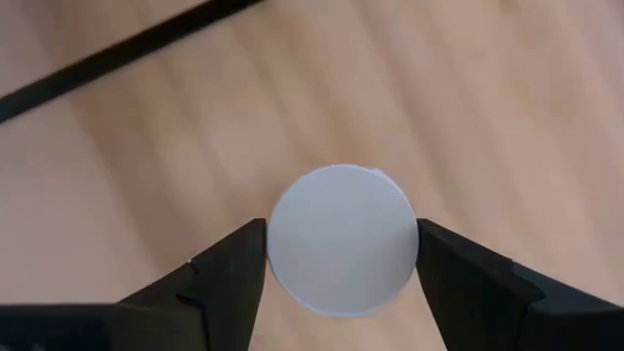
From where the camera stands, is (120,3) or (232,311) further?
(120,3)

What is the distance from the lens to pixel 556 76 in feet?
0.544

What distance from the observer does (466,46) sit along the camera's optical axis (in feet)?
0.544

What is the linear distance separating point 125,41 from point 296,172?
0.106 metres

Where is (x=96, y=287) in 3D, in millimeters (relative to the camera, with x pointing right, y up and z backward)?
(-109, -57, -173)

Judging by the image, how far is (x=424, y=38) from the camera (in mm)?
166

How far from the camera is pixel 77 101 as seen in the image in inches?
6.64

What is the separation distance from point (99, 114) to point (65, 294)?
9.3 cm

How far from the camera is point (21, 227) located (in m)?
0.172

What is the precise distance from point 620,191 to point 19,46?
0.305 m

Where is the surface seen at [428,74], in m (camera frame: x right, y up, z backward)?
(0.057, 0.049, -0.167)

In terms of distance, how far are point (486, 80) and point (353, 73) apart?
0.213 feet

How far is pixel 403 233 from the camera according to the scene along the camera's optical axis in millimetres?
99

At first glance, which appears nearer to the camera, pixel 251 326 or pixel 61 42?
pixel 251 326

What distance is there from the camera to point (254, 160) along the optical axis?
0.169 m

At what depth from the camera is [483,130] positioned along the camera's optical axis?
6.59 inches

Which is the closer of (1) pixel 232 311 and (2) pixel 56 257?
(1) pixel 232 311
